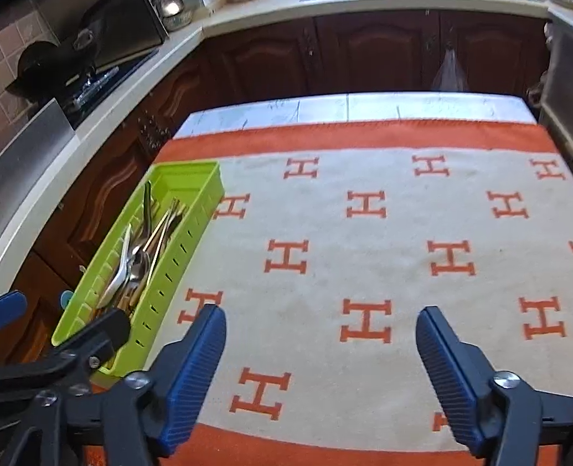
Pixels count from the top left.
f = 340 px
closest to lens, the surface at 101,375 or the surface at 403,192: surface at 101,375
closest to lens, the surface at 182,333 or the surface at 246,83: surface at 182,333
closest to lens, the surface at 436,97 or the surface at 221,98: surface at 436,97
range to the surface at 103,254 (m): 0.394
direct distance the surface at 221,98–the surface at 246,83 (m): 0.103
Euclidean distance the surface at 182,333 to the surface at 436,97 (m): 0.549
